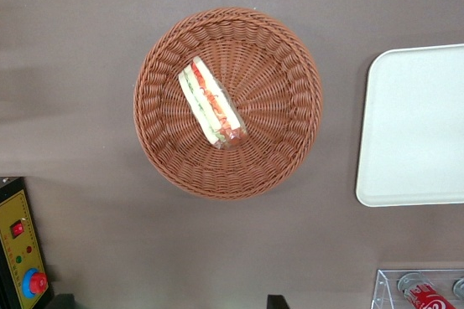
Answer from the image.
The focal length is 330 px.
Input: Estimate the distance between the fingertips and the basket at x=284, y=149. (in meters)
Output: About 0.440m
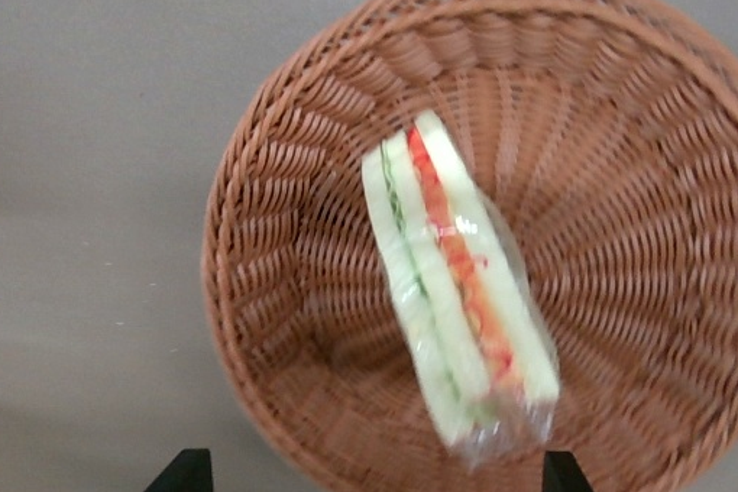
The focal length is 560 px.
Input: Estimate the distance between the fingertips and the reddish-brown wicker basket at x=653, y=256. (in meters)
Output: About 0.205m
